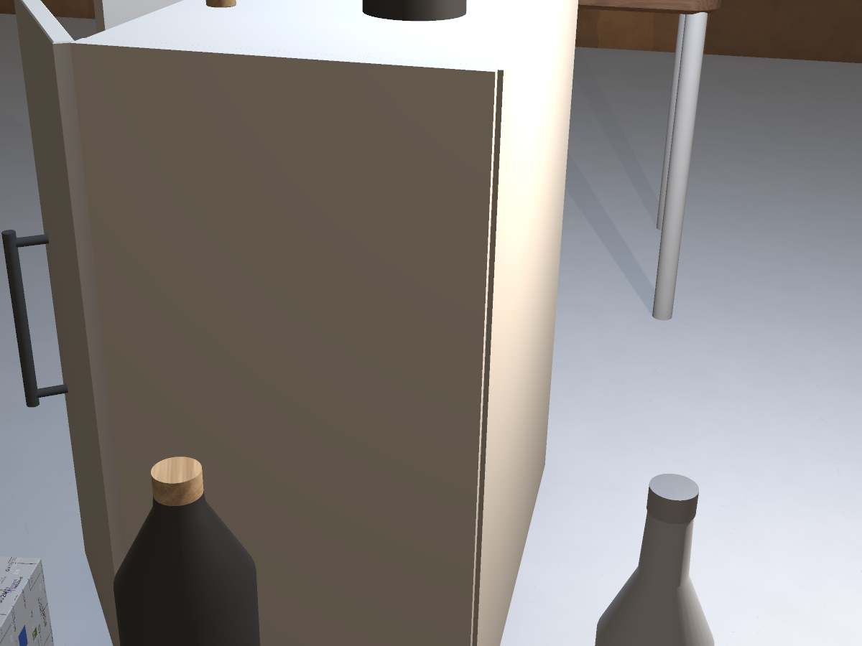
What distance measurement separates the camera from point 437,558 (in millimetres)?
817

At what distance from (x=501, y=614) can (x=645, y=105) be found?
6.580ft

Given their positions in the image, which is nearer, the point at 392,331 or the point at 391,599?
the point at 392,331

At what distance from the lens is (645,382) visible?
1.480 meters

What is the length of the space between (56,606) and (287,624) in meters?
0.298

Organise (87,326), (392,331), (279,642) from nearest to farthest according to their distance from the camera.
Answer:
(392,331) → (87,326) → (279,642)

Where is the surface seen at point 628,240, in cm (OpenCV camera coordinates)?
(33.5, -14.0, 195.0)

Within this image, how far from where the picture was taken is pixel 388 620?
85.0cm

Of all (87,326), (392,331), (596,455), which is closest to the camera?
(392,331)

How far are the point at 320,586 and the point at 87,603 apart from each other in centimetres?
32.0

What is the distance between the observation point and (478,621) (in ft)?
2.764

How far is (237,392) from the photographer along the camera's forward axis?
31.36 inches

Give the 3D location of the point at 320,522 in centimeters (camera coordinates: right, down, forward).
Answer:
(-7.9, 14.3, 82.6)

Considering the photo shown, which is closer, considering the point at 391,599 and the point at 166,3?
the point at 391,599

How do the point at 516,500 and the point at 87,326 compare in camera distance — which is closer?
the point at 87,326

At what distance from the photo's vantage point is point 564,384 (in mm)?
1470

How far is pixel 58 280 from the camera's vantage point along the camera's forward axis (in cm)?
93.2

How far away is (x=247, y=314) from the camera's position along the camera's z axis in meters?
0.769

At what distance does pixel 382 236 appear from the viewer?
725mm

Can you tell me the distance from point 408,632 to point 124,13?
57.5 cm

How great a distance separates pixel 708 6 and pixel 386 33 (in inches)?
32.61

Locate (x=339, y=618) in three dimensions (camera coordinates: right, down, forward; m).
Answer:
(-0.068, 0.220, 0.859)

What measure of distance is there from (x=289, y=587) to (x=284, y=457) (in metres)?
0.113
